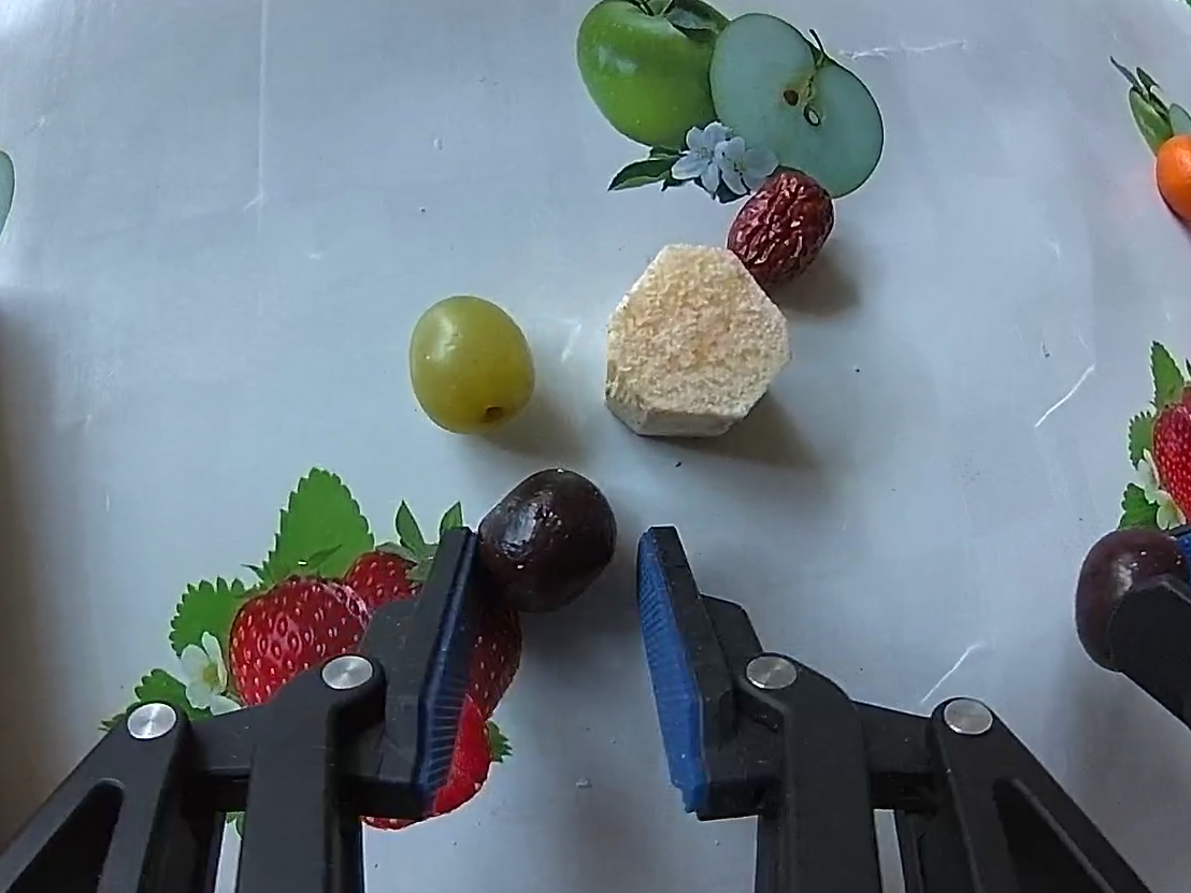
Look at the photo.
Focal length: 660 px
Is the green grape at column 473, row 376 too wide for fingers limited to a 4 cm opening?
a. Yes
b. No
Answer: b.
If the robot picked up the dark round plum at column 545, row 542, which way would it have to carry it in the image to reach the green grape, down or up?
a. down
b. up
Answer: b.
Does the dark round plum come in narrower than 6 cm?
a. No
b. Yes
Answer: b.
